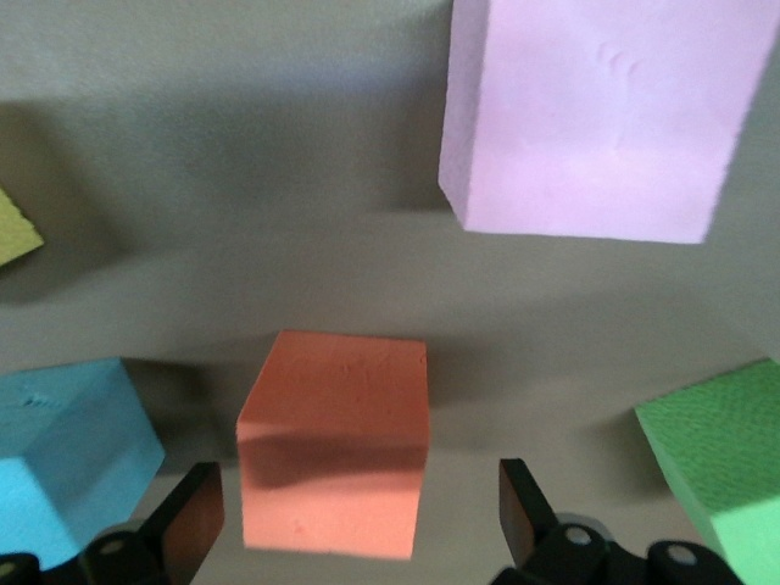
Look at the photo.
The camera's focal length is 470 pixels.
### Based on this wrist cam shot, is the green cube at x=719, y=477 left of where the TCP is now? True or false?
false

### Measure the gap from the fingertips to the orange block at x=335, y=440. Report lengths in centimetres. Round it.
approx 2 centimetres

